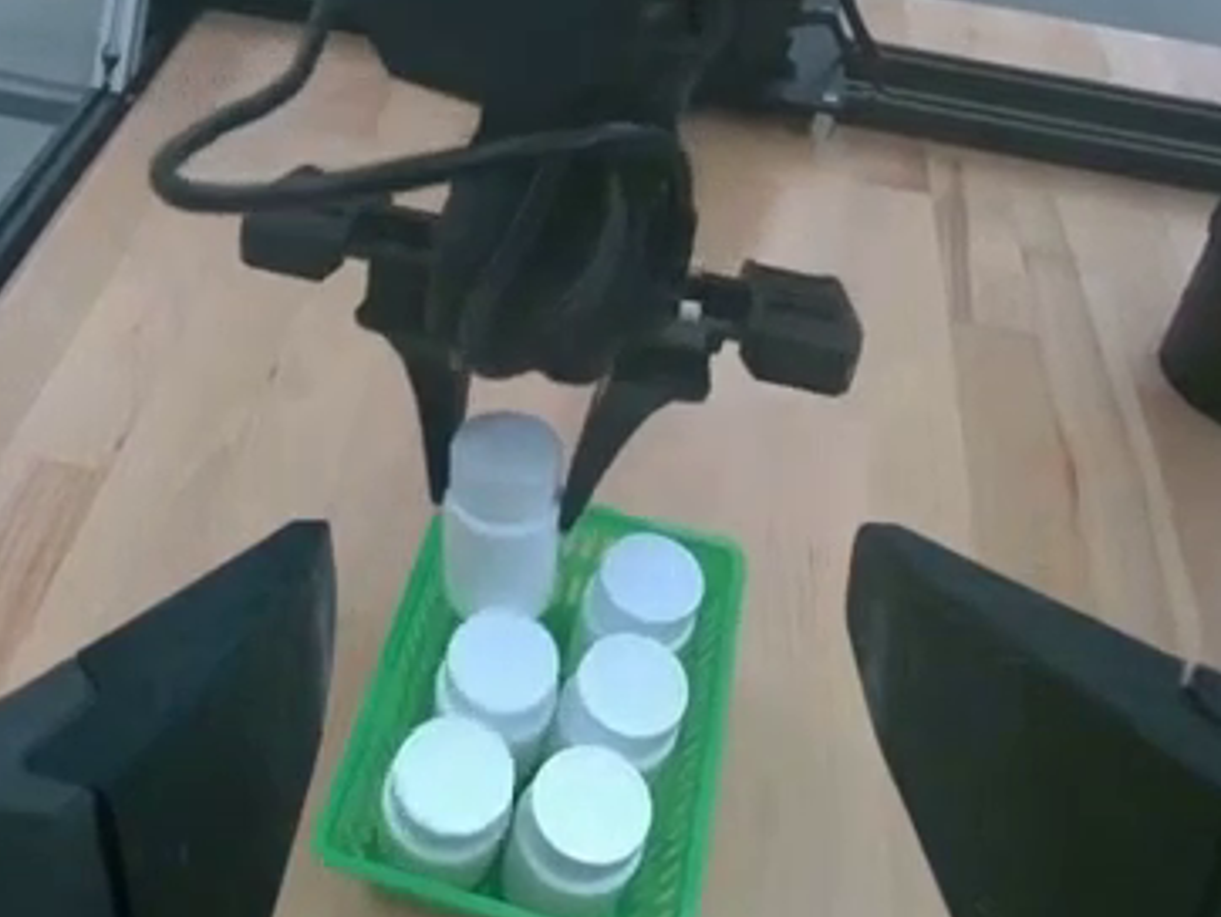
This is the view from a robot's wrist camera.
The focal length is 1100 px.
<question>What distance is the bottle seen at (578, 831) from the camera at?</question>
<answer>About 31.4 centimetres.</answer>
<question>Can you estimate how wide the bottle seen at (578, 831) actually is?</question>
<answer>Best guess: 3.8 centimetres.</answer>
